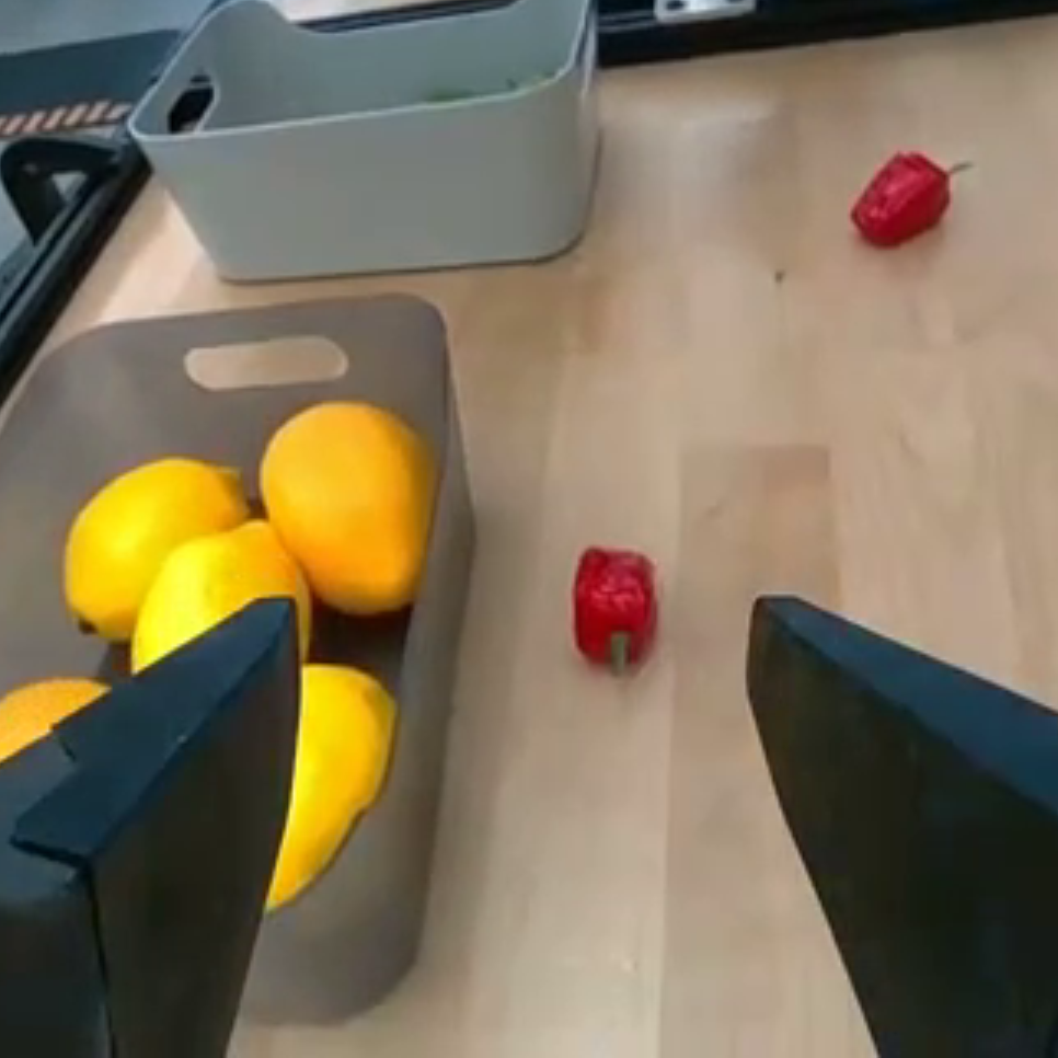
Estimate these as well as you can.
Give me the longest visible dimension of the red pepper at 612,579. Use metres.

0.035 m

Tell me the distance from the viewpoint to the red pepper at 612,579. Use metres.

0.305 m

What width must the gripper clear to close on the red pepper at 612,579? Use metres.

0.023 m

